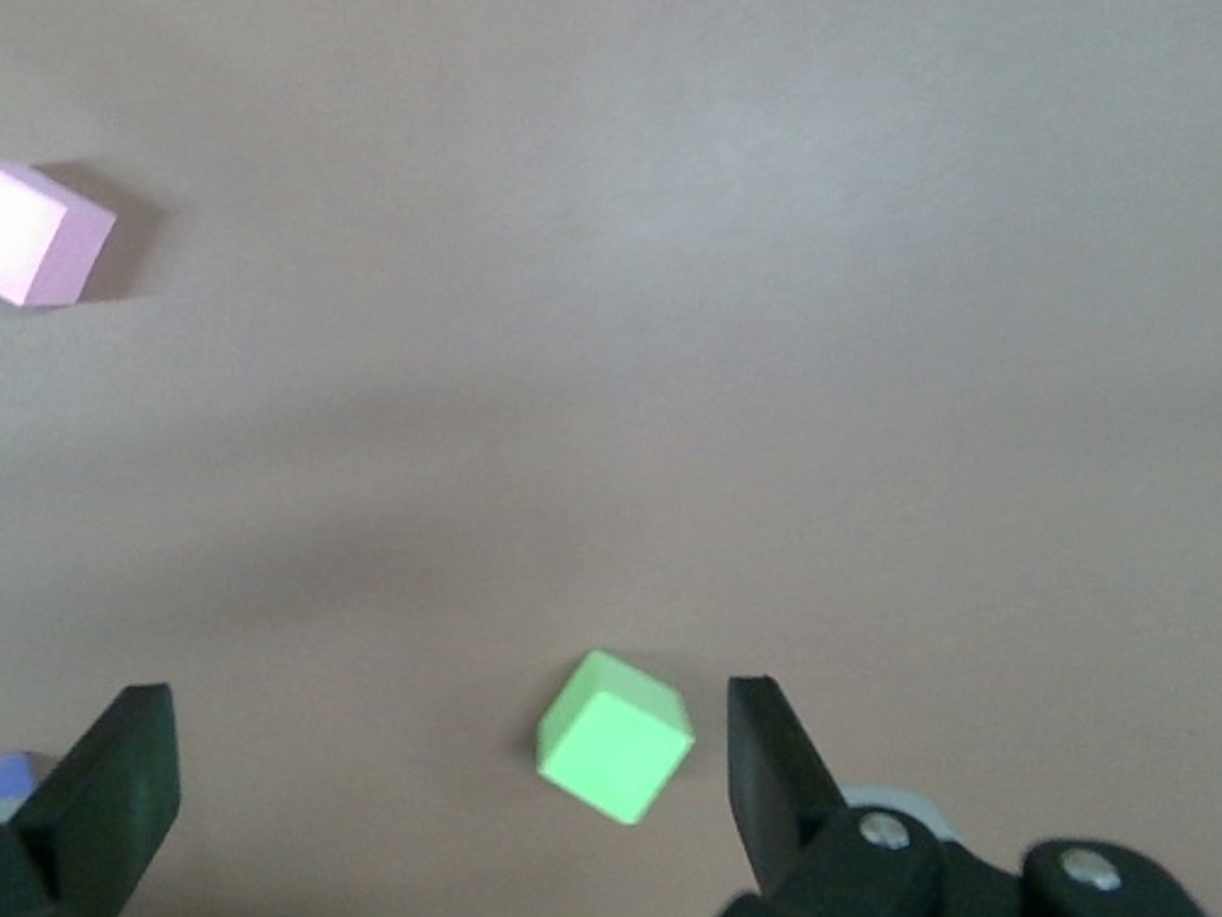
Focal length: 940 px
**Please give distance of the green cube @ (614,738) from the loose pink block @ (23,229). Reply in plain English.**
Roughly 420 millimeters.

